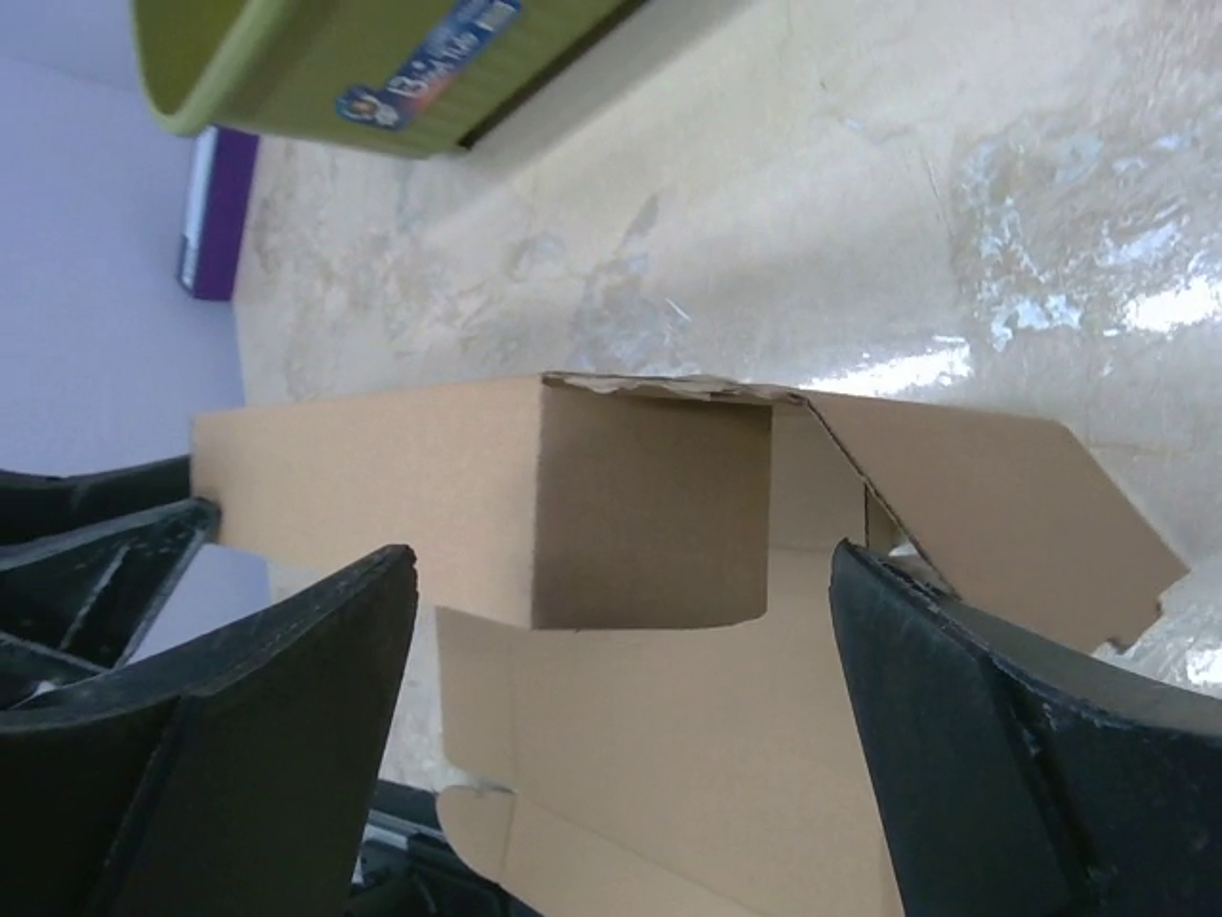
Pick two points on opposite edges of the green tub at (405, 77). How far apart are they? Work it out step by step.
Actual size: about 22.1 cm
Opposite edges: (144, 78), (548, 78)
Size in pixels = 548 - 144 = 404 px
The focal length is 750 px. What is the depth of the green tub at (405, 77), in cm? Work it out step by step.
Distance = focal length * actual size / size in pixels = 750 * 22.1 / 404 = 41.0 cm
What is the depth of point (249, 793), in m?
0.084
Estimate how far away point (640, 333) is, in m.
0.392
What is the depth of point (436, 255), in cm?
51.7
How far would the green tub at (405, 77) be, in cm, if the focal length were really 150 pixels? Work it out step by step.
Distance = focal length * actual size / size in pixels = 150 * 22.1 / 404 = 8.2 cm
